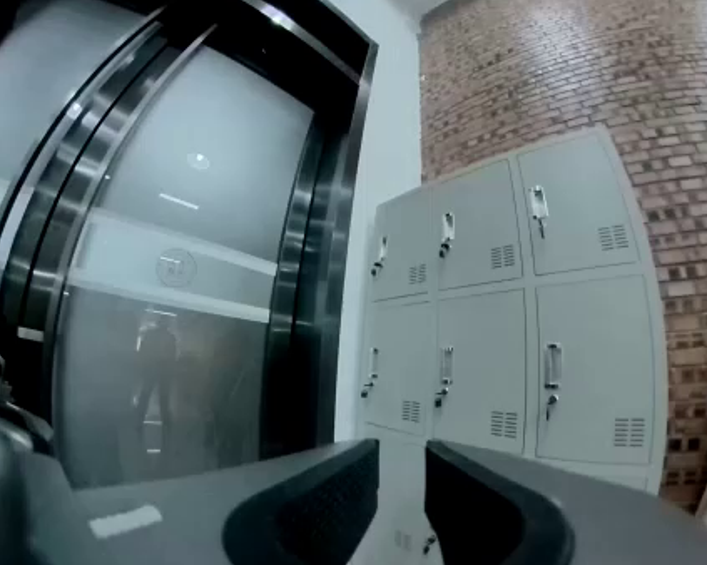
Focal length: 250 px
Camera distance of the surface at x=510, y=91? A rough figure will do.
1254 mm.

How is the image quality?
Slightly soft, with wide-angle distortion

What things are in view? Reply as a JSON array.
["grey metal lockers", "locker handles", "keys in locks", "vent slots", "brick wall", "white wall", "frosted glass panel", "dark shiny metal frame", "gripper jaws"]

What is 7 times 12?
84

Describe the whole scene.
A wide-angle view from a gripper, with its two dark jaws at the bottom, looks toward a bank of pale grey metal lockers standing against a brick wall. To the left is a frosted glass door or panel with a dark, shiny metal frame, showing faint reflections including a person-like figure. A strip of white wall separates the two.

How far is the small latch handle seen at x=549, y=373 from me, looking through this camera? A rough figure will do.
447 mm.

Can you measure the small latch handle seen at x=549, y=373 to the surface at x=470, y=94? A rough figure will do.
1934 mm.

